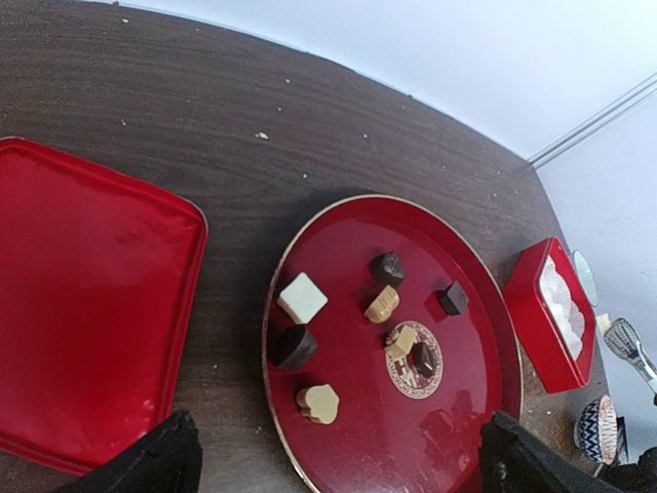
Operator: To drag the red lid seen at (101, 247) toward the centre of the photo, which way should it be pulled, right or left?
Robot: Right.
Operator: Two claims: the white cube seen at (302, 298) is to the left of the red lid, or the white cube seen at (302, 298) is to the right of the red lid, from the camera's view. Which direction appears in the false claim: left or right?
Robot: Left.
